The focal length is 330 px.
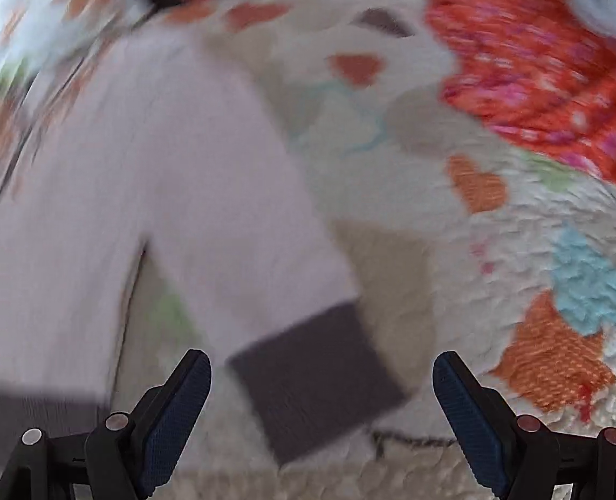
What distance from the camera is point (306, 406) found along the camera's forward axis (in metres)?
0.18

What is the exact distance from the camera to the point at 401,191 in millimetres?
247

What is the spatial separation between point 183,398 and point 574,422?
0.26 metres

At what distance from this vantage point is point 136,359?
0.615 ft

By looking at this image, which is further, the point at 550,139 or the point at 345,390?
the point at 550,139

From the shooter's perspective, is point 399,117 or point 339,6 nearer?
point 399,117

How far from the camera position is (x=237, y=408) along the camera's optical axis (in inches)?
7.04

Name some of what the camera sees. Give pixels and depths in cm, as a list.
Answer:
- quilt (435, 270): 21.6 cm
- grey cuff (316, 378): 18.8 cm

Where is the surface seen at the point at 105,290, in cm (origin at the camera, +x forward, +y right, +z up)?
(20.9, -14.9, -2.8)

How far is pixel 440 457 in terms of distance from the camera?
16.3 cm

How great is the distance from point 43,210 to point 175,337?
0.20 m

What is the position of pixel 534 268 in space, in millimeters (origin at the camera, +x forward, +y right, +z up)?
(212, 174, -12)

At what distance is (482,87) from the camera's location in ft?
0.94

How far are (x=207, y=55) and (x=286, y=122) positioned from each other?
6.30 inches

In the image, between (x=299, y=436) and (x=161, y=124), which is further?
(x=161, y=124)

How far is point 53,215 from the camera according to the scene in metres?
0.24

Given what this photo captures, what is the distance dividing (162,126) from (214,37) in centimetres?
16.7

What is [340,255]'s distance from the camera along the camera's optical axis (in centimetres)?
22.5
